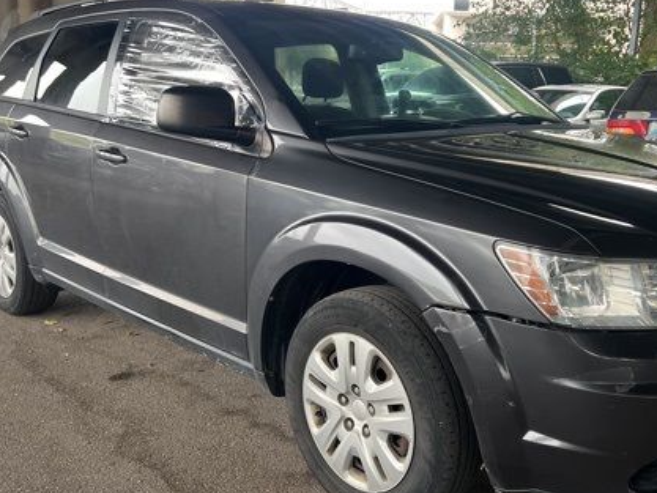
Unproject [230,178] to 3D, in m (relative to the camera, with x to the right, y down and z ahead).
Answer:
(-0.36, -0.25, 3.03)

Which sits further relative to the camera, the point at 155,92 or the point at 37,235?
the point at 37,235

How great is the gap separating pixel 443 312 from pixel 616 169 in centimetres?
95

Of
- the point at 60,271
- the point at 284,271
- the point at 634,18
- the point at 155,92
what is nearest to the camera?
the point at 284,271

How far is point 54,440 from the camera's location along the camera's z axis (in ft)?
10.8

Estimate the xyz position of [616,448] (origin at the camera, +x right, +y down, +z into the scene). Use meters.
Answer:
(0.77, 0.54, 2.08)

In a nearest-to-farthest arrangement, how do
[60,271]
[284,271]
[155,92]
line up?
[284,271], [155,92], [60,271]

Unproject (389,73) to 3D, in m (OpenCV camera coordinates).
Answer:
(0.27, -0.76, 3.52)

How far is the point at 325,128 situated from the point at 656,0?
15.2 metres

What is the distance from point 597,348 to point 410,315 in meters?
0.58

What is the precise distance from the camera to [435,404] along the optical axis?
92.0 inches

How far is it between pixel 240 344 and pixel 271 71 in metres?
1.05

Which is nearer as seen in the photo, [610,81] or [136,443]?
[136,443]

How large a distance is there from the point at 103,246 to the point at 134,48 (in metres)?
0.92

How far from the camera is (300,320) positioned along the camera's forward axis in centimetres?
291

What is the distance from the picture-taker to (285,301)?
2918mm

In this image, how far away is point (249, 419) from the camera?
3516 mm

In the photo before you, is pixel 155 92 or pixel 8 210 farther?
pixel 8 210

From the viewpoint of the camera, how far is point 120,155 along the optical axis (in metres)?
3.56

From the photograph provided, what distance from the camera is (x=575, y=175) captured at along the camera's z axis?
2598 mm

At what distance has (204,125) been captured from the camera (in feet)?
9.55

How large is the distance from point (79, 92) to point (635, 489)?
124 inches

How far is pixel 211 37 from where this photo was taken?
10.8 ft
